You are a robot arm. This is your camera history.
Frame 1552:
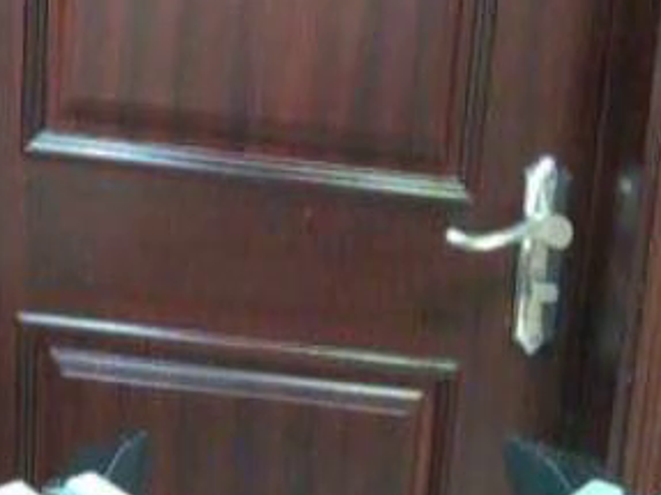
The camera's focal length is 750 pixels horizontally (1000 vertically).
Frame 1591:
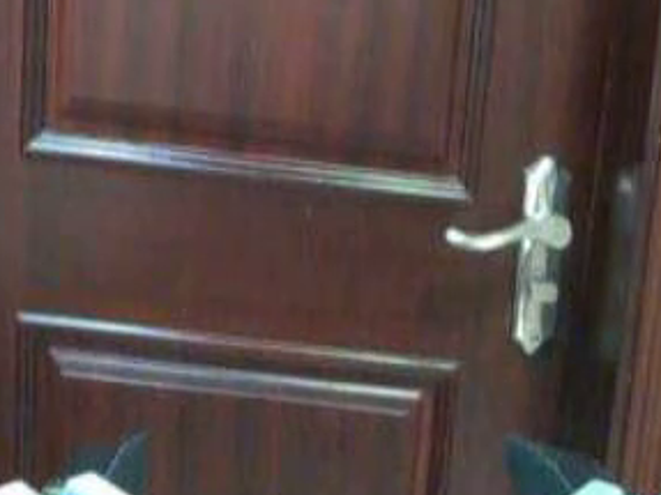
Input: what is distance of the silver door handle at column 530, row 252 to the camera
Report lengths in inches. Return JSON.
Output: {"result_in": 29.4}
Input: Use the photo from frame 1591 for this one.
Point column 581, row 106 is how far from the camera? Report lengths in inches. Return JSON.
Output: {"result_in": 29.3}
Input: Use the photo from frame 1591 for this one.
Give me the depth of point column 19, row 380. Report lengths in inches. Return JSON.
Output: {"result_in": 30.1}
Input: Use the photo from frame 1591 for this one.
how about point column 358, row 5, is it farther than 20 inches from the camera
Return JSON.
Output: {"result": true}
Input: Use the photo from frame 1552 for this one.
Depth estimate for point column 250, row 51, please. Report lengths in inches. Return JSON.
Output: {"result_in": 28.7}
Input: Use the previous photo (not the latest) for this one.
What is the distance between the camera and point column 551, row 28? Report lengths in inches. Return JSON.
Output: {"result_in": 28.9}
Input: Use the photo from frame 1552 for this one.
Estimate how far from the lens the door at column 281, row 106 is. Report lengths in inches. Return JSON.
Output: {"result_in": 29.1}
